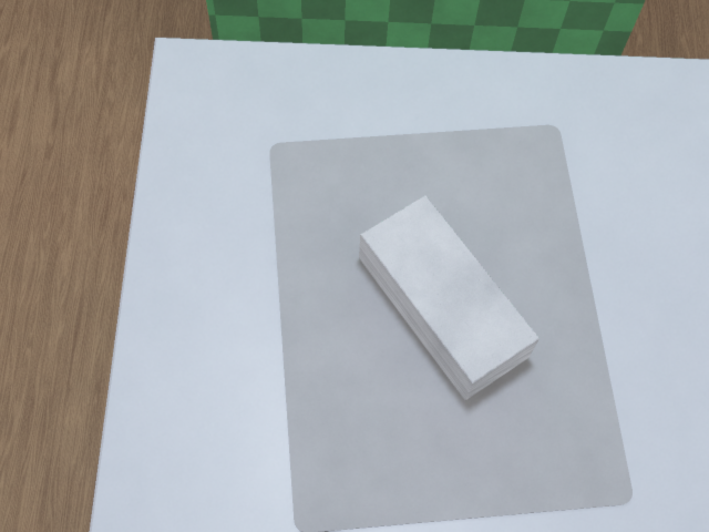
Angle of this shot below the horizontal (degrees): 66
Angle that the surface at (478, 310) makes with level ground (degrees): 0
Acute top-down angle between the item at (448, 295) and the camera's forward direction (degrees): 37
